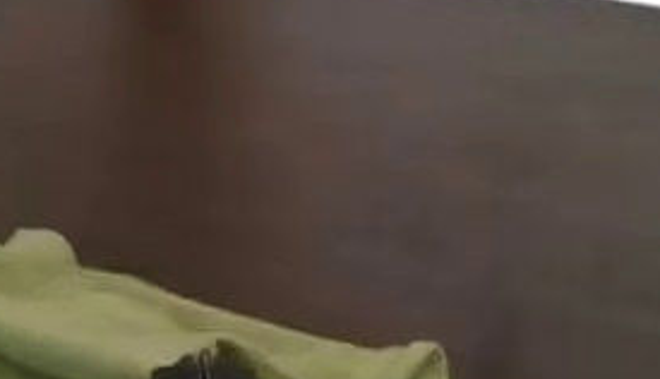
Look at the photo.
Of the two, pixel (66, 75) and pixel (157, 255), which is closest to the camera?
pixel (157, 255)
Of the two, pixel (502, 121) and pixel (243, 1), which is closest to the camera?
pixel (502, 121)
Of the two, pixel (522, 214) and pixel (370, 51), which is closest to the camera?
pixel (522, 214)
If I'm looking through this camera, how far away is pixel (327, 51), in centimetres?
51.0
